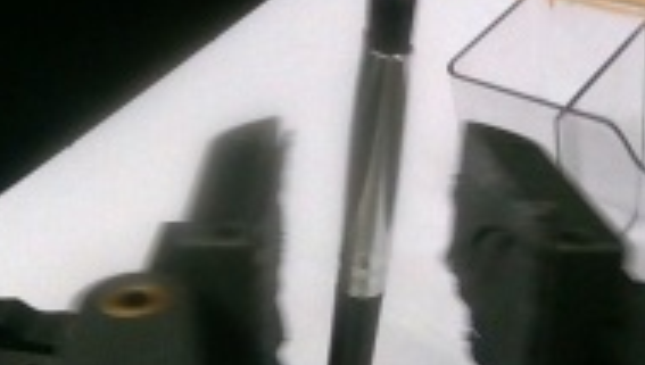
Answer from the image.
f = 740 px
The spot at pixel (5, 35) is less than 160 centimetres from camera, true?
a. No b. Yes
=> b
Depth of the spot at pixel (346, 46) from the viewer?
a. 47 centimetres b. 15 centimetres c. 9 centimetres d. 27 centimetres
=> a
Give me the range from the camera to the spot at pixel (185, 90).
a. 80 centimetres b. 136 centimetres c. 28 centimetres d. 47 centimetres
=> d
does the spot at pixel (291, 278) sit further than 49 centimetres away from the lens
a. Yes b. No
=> b
